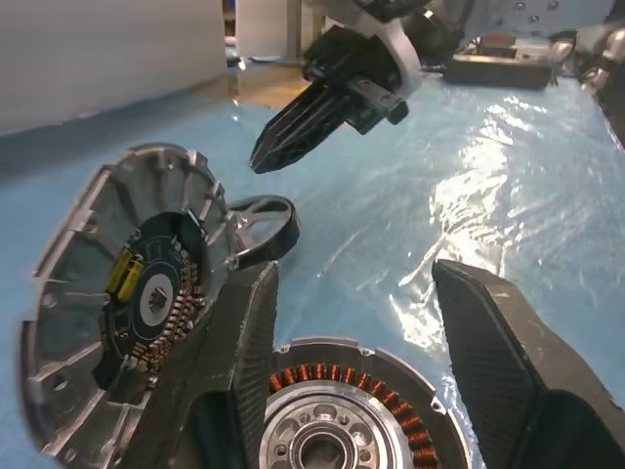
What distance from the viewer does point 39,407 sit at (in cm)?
7.6

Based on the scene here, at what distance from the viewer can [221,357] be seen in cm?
6.6

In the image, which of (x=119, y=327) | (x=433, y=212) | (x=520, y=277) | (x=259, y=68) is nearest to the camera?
(x=119, y=327)

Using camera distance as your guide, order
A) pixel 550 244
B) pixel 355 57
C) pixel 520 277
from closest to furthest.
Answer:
pixel 355 57 → pixel 520 277 → pixel 550 244

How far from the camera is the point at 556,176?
39.7 centimetres

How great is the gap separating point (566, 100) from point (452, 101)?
0.224 m

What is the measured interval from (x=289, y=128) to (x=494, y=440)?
0.645 ft

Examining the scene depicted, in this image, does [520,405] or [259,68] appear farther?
[259,68]

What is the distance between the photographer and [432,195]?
356mm

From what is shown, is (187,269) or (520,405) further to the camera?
(187,269)

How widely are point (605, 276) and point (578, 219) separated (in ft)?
0.266

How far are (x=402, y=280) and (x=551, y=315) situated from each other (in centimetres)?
8.8

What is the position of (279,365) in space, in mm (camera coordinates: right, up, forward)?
(-14, -52, 158)

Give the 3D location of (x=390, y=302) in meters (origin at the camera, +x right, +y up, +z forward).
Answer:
(0.046, -0.039, 0.236)

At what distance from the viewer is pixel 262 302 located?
0.087 m

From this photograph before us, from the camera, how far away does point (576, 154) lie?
0.451 metres

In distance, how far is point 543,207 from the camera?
0.340 m

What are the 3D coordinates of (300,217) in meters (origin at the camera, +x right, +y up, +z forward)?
(-0.012, 0.018, 0.320)

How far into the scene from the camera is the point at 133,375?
107mm

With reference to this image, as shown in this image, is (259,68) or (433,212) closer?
(433,212)

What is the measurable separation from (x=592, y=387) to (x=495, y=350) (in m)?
0.015

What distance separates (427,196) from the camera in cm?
35.4

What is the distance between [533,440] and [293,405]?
96 millimetres
